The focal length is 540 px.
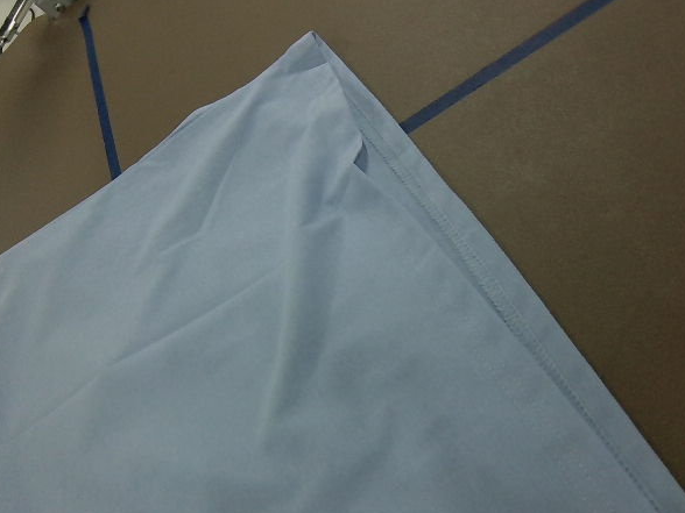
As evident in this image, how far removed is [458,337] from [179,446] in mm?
170

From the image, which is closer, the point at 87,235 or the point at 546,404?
the point at 546,404

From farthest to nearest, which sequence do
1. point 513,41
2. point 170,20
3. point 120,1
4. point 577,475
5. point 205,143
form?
point 120,1 > point 170,20 > point 205,143 > point 513,41 > point 577,475

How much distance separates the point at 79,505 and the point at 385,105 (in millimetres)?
305

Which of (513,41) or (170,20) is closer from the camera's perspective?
(513,41)

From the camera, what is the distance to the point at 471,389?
0.25 m

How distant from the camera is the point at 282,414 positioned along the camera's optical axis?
28.7cm

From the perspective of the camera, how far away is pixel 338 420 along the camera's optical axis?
0.894ft

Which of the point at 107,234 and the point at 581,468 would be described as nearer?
the point at 581,468

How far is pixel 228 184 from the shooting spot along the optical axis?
369 millimetres

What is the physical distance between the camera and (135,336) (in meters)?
0.35

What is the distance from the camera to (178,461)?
304 mm

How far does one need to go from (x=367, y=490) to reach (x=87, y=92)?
427mm

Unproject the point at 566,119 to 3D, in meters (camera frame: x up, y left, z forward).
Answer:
(0.072, -0.117, 0.281)

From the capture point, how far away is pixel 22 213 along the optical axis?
464mm

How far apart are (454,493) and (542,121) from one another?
19.2 centimetres

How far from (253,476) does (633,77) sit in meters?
0.28

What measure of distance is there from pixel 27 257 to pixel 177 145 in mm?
158

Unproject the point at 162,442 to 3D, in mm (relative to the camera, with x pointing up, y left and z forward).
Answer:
(-108, 104, 313)

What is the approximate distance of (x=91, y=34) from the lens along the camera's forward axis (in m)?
0.53

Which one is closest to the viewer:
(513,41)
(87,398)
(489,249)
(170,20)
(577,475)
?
(577,475)

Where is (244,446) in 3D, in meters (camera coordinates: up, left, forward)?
(-0.102, 0.053, 0.290)

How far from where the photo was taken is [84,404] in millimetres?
351
